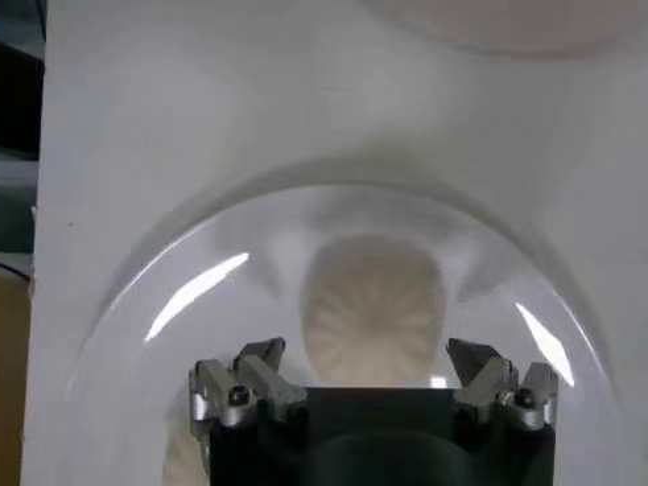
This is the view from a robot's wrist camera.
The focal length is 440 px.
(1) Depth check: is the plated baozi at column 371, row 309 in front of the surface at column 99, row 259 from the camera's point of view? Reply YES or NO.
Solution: YES
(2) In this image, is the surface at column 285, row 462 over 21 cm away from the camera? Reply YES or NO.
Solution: NO
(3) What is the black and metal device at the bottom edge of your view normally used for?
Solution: It is a gripper, used for grasping and holding objects.
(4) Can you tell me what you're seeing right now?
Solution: I'm looking down past my gripper at a shiny, pale round dish holding a cream-coloured, bun-like item with radiating pleats, on a whitish surface.
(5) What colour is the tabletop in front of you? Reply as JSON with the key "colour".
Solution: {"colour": "white"}
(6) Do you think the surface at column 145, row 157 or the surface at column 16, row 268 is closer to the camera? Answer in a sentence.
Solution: That's the surface at column 145, row 157.
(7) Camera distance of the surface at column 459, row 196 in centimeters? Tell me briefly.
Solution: About 26.8 cm.
